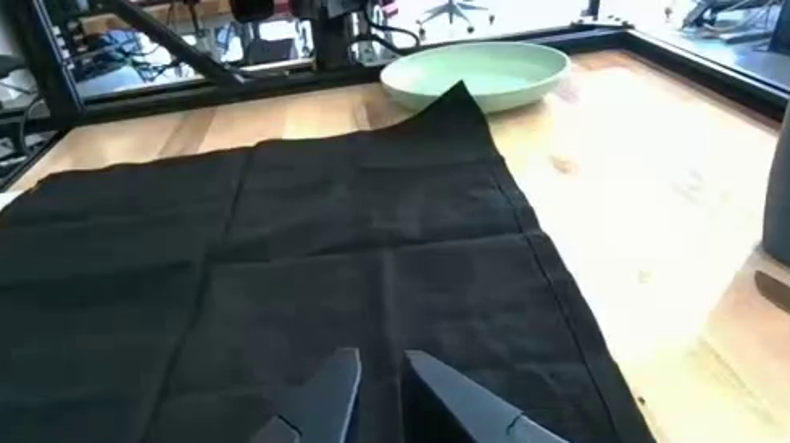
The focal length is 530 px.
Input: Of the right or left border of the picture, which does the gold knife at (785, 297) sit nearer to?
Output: right
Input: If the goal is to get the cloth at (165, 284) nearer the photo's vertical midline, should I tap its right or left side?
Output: left
